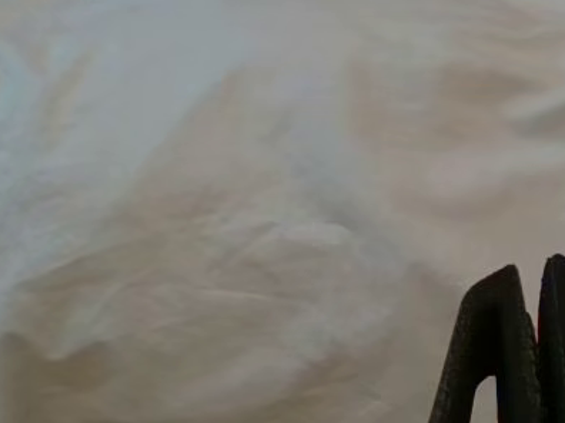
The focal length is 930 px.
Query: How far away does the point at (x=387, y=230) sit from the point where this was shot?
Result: ~36.9 cm
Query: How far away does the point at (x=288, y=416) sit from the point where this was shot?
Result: ~37.4 cm
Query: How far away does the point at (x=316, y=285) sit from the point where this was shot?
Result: ~37.1 cm
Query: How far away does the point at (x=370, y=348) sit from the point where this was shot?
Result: ~36.3 cm
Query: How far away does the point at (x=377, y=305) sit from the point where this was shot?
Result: ~36.4 cm
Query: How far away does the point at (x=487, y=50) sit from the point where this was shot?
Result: ~40.5 cm
